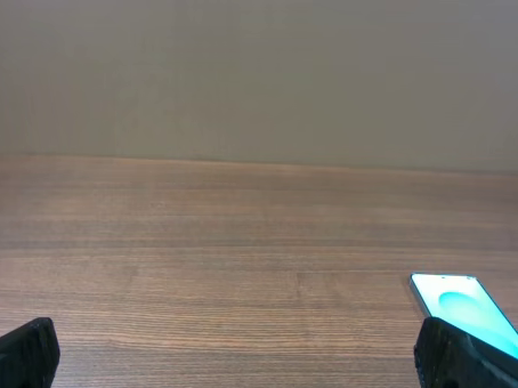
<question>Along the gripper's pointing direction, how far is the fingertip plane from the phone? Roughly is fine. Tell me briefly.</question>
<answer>21 cm.</answer>
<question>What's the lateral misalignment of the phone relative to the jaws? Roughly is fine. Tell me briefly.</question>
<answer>20 cm to the right or so.</answer>
